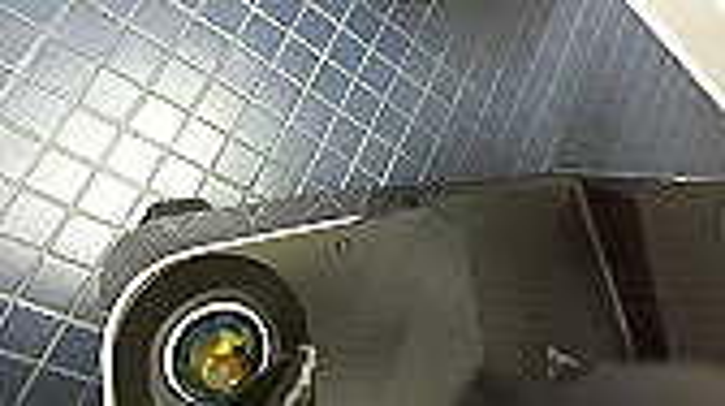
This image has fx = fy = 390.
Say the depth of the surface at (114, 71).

Around 42.7 centimetres.

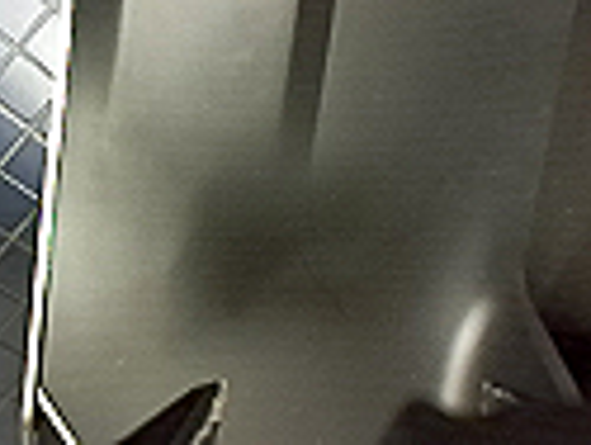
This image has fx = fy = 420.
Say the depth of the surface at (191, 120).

Around 16.7 centimetres.

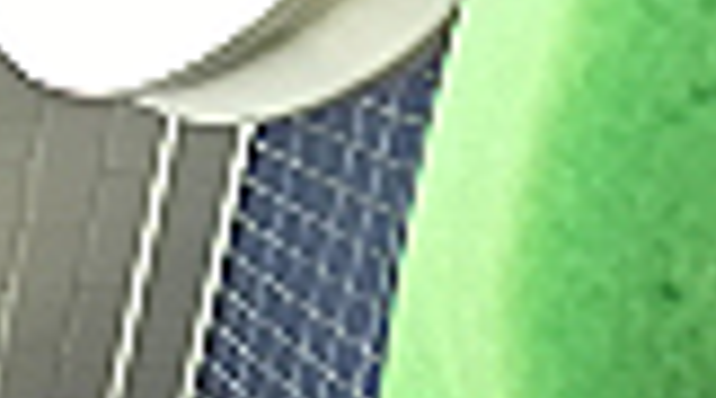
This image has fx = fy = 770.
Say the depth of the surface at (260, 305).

Around 102.1 centimetres.

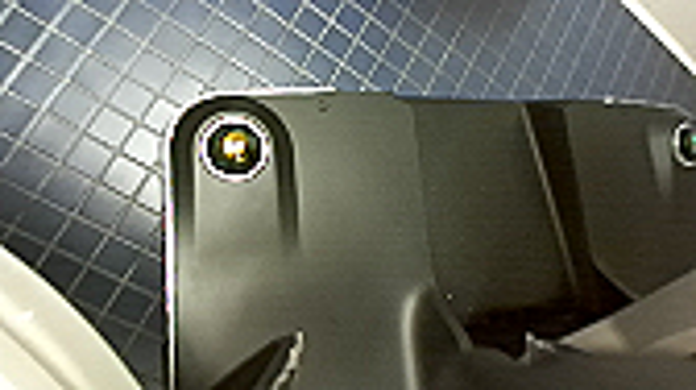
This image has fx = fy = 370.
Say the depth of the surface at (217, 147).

Around 29.6 centimetres.

